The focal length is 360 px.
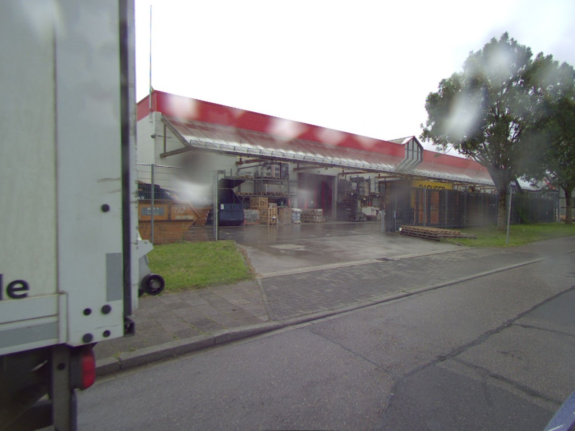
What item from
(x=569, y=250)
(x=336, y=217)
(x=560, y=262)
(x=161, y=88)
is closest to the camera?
(x=161, y=88)

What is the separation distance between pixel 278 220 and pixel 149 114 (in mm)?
25300

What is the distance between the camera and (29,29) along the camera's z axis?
45.3 inches

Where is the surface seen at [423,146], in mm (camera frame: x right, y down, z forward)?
(17977, -8813, 46203)

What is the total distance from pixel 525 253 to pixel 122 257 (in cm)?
1291

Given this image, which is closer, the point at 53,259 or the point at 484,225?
the point at 53,259

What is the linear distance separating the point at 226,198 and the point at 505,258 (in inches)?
706

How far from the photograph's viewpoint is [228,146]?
22915 millimetres

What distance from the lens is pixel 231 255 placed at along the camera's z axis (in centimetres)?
920

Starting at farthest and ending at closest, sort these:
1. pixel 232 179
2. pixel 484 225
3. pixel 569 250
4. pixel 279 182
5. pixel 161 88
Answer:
1. pixel 279 182
2. pixel 232 179
3. pixel 484 225
4. pixel 569 250
5. pixel 161 88

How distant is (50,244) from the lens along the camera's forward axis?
369 inches

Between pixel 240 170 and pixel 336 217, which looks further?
pixel 336 217

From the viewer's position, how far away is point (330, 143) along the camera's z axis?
35.5 meters

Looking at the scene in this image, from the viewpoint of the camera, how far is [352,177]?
1465 inches

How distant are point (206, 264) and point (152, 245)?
12.4ft

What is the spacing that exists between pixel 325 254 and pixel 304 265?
1.95 m

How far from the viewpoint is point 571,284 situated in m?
6.92

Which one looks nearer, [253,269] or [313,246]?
[253,269]

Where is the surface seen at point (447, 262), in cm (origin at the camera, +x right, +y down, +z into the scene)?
(455, 129, 998)

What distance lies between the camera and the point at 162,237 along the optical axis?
12151mm

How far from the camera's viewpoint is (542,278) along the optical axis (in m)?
7.76

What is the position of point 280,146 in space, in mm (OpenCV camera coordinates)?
(-650, -5935, 31771)

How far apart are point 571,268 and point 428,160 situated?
40.6 meters
